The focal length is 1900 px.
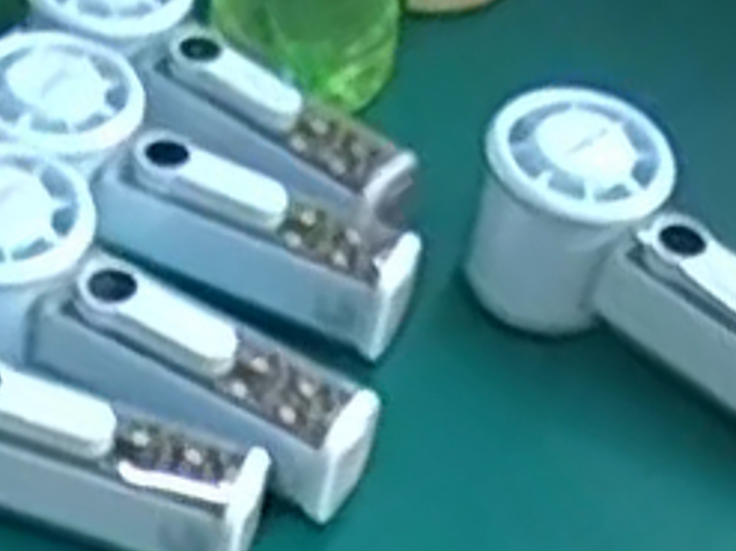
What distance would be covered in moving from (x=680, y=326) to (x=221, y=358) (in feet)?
0.464

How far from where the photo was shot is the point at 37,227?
0.548 metres

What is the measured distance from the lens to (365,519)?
555 millimetres

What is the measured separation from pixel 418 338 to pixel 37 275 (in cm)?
12.8

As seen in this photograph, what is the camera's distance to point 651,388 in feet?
1.966

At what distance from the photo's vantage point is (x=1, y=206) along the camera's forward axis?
0.548 metres

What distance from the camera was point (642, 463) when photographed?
23.19 inches

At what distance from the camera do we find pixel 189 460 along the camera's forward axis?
0.520m

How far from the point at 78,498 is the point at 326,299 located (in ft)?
0.357

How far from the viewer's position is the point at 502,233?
0.603 m

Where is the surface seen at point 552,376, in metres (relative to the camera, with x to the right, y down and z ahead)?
(0.058, 0.032, 0.609)

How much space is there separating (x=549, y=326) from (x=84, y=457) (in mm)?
167

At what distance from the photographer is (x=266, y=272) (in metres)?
0.586

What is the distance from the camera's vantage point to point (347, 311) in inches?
22.98

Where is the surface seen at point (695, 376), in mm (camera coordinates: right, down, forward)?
(99, 31, 584)

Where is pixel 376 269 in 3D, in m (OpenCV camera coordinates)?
(0.002, -0.002, 0.583)
